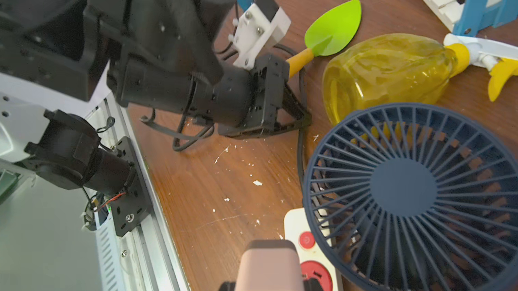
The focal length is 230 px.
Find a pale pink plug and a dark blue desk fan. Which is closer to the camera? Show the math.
Pale pink plug: at (266, 268), depth ≈ 8.4 cm
Dark blue desk fan: at (422, 205), depth ≈ 13.6 cm
Compare the depths: 8.4 < 13.6
Answer: pale pink plug
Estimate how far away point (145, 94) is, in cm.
18.1
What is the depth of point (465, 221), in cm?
13.1
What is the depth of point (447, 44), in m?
0.258
